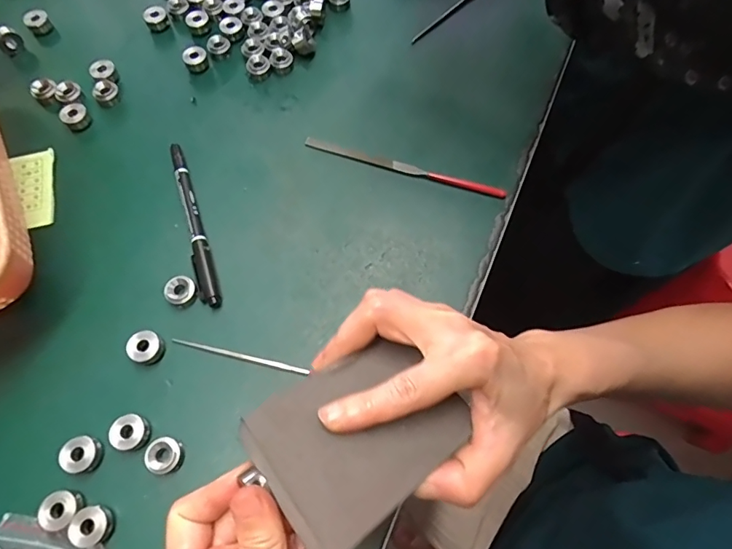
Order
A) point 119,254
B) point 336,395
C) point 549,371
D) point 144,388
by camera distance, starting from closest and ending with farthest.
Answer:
1. point 336,395
2. point 549,371
3. point 144,388
4. point 119,254

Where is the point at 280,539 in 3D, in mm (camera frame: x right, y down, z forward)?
(-36, 111, 196)

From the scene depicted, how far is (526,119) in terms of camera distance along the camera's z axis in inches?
14.79

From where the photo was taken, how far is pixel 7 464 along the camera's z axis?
0.911ft

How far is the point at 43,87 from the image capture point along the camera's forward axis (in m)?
0.376

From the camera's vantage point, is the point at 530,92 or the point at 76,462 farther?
the point at 530,92

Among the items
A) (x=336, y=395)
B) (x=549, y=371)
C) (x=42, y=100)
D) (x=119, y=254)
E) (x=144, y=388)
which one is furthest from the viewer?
(x=42, y=100)

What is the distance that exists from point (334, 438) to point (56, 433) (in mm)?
194

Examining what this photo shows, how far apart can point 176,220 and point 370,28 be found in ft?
0.809

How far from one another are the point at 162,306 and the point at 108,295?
40mm

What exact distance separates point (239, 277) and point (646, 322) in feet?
0.875

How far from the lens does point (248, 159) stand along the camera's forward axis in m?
0.357

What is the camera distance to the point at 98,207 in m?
0.344

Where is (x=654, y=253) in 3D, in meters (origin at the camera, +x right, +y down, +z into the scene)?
(0.263, -0.019, 0.426)

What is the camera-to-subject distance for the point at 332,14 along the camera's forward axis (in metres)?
0.424

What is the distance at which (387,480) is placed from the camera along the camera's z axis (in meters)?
0.202

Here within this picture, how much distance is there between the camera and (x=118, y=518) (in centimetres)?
26.4

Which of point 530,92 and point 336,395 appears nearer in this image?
point 336,395

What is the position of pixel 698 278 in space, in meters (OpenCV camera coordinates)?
(0.463, 0.006, 0.653)

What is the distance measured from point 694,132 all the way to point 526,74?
0.468 ft

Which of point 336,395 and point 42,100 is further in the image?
point 42,100

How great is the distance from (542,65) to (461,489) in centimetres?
36.1

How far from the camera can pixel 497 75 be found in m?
0.399
